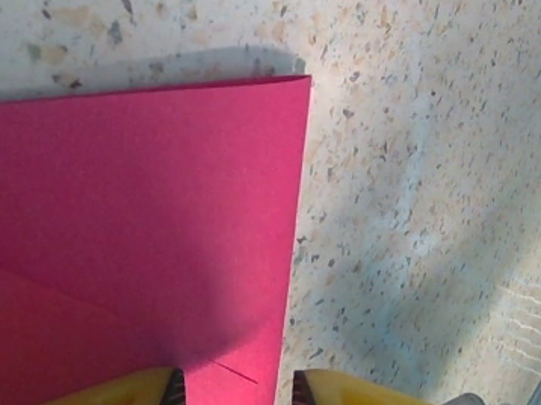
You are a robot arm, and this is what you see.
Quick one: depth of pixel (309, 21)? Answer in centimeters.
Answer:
~10.1 centimeters
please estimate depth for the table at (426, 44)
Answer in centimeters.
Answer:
~14.0 centimeters
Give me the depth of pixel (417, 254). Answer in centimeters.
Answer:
~17.3 centimeters
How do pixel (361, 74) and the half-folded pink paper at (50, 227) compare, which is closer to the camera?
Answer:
the half-folded pink paper at (50, 227)
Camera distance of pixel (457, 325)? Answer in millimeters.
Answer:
~224 millimeters
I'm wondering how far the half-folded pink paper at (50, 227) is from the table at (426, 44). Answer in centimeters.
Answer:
~10.3 centimeters
